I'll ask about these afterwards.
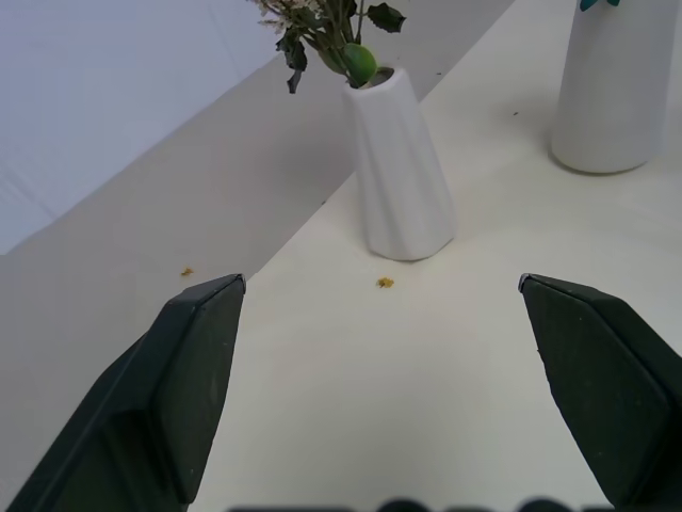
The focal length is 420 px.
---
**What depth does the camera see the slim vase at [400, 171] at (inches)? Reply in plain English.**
11.6 in.

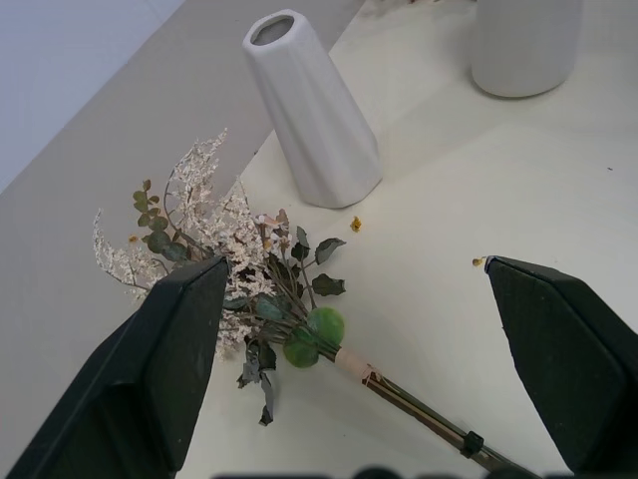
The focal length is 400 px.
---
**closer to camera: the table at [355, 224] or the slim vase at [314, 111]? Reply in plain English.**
That would be the slim vase.

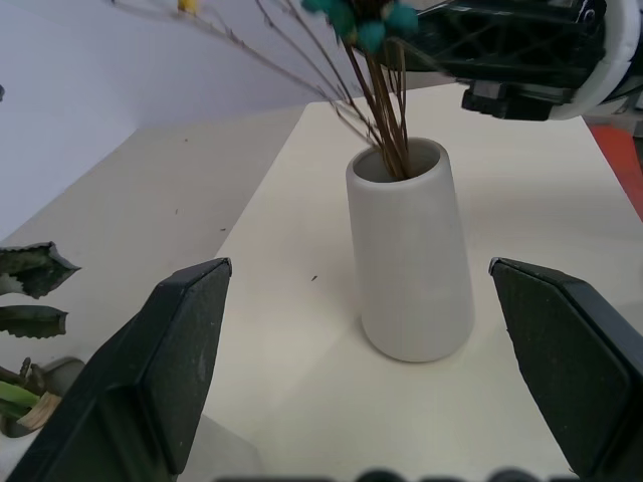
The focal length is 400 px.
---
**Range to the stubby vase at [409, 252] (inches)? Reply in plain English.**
Close to 8.6 in.

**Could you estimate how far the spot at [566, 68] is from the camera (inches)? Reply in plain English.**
The depth is 6.1 in.

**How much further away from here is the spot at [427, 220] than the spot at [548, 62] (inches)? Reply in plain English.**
My estimate is 2.4 in.

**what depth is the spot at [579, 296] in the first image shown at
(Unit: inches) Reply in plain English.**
Close to 3.2 in.

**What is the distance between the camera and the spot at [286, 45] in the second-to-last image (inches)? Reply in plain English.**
Roughly 9.0 in.

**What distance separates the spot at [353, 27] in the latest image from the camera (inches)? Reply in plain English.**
It's about 5.2 in away.

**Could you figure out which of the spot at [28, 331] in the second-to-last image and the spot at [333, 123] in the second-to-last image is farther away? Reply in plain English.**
The spot at [28, 331] in the second-to-last image lies farther out.

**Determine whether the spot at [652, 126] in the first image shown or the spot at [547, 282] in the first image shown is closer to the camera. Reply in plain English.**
Closer: the spot at [547, 282] in the first image shown

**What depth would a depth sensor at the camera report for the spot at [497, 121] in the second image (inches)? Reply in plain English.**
I'd say 12.8 in.

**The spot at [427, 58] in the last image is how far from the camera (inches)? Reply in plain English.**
About 5.5 in.

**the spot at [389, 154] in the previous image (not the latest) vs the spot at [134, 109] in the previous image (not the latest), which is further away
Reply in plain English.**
The spot at [134, 109] in the previous image (not the latest), I'd say.

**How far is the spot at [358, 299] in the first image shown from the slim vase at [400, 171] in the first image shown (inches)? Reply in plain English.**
Straight line: 4.3 in.

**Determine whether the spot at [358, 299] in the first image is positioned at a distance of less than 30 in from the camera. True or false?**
true

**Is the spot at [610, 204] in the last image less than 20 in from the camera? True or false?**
true

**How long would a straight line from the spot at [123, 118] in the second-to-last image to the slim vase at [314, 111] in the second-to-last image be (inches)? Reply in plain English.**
roughly 16.1 in

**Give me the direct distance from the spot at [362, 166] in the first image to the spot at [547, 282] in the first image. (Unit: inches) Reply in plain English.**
Approximately 8.6 in.

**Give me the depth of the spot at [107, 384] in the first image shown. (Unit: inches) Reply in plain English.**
2.4 in, roughly.

